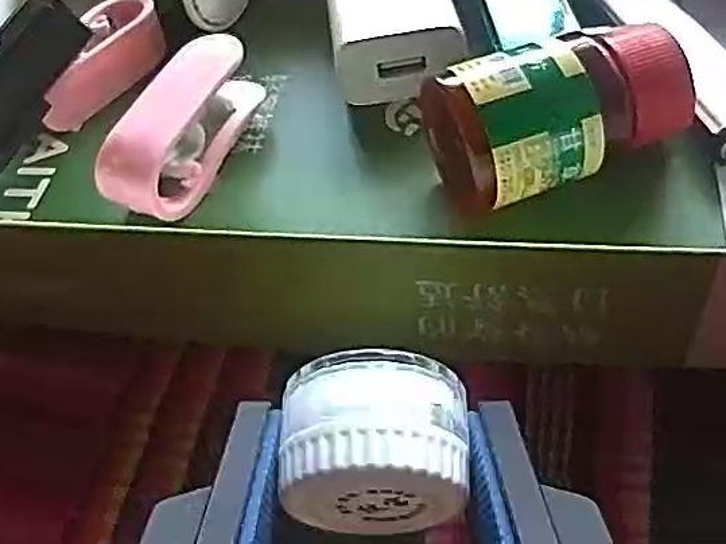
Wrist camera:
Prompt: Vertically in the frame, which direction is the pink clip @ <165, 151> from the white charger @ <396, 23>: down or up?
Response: Down.

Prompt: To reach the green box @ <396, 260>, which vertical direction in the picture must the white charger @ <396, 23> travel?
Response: Down.

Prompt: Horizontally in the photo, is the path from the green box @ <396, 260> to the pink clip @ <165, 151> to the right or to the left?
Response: Left.

